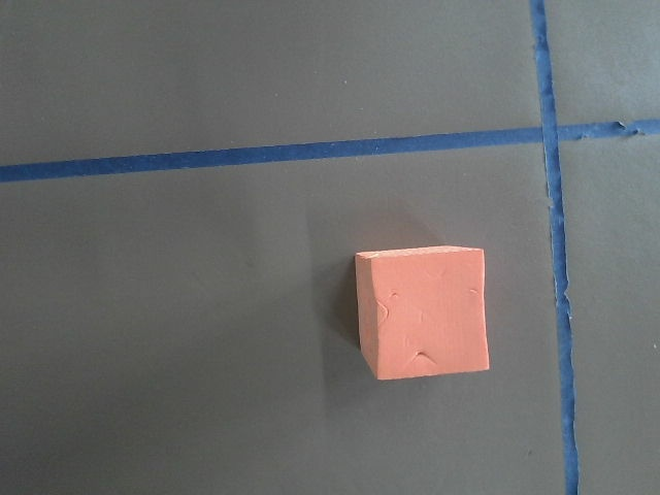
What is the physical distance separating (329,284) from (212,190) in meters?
0.092

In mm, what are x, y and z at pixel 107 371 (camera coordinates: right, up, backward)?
(-134, -73, -289)

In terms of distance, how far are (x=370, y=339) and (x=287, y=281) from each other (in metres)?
0.067

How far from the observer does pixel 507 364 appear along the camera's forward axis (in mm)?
308

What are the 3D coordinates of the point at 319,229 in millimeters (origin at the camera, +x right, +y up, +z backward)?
(-7, 13, -298)

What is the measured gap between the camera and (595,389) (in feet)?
1.028

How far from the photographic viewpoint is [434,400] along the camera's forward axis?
0.305 meters

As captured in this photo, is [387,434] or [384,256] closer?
[384,256]

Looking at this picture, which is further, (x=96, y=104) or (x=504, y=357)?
(x=504, y=357)

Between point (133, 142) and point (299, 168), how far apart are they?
10.1 cm

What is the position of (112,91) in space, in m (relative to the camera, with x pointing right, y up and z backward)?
(-0.130, 0.095, -0.287)

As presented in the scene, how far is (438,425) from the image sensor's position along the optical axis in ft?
1.002

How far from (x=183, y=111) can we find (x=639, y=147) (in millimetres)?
293

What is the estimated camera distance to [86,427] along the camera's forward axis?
0.288 metres

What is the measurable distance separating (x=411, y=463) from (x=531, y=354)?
0.340 ft

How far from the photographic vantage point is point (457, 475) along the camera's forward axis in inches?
12.07

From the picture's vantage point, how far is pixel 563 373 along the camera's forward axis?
312 mm

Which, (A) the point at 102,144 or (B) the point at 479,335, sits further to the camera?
(A) the point at 102,144

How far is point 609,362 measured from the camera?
12.35 inches

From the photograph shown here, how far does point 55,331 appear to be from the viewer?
287mm
